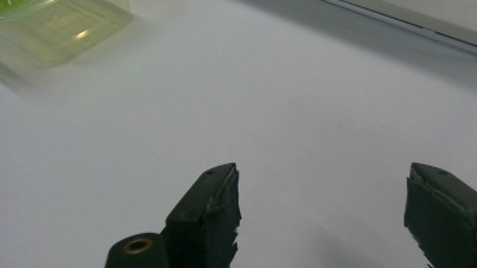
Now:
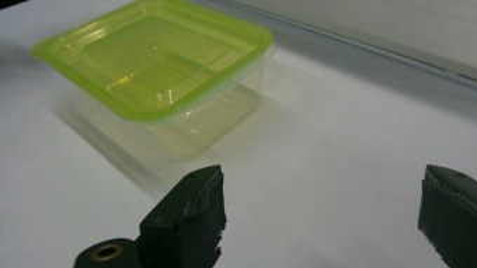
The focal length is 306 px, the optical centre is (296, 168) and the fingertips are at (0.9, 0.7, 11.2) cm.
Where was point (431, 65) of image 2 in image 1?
[405, 21]
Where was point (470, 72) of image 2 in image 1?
[447, 29]
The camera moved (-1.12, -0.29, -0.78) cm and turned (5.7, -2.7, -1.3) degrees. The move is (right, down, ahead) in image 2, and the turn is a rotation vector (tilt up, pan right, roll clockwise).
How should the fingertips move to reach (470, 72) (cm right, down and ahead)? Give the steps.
In image 1: (447, 29)
Lens distortion: small
Corrected for the turn = (447, 29) rotated by (-5.7, 2.7, 1.3) degrees = (462, 65)
Shift in x = 462 − 470 = -8 px, too small to triangulate
Estimated depth ≈ 23.2 cm
Right of the camera = (x − centre x) × depth ÷ focal length = (470 − 296) × 23.2 ÷ 306 = 13.2 cm
Down from the camera = (y − centre y) × depth ÷ focal length = (72 − 168) × 23.2 ÷ 306 = -7.3 cm
From the fingertips = (right, down, depth) − fingertips = (13.2, -7.3, 23.2) − (0.9, 0.7, 11.2) = (12.3, -8.0, 12.0) cm
Would the fingertips close on that exact spot? no
